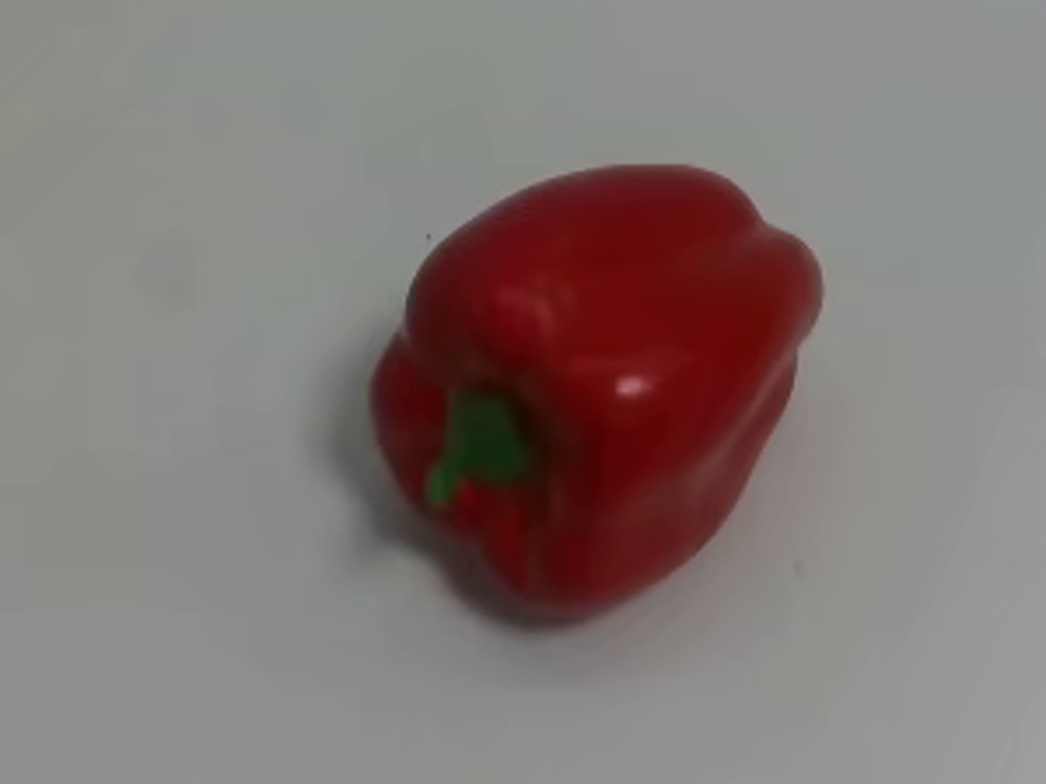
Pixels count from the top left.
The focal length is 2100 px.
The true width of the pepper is 9.0 cm.
